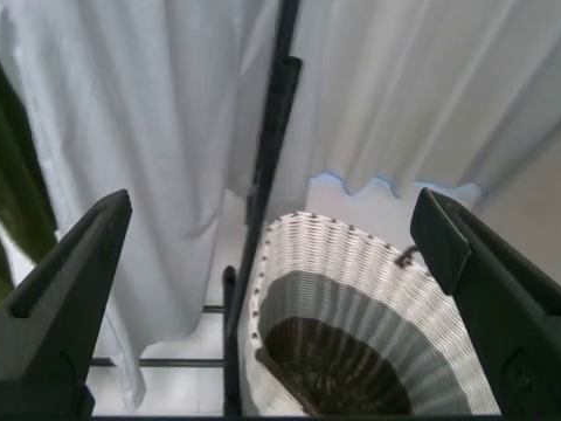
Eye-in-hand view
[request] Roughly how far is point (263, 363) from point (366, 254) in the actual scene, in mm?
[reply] About 295mm.
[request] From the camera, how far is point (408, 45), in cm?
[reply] Approximately 101.6cm.
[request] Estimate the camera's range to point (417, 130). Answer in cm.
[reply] Somewhere near 126.2cm.
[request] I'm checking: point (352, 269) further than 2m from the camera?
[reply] no
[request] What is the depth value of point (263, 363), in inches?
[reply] Somewhere near 18.8in.
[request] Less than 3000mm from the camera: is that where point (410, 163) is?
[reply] yes
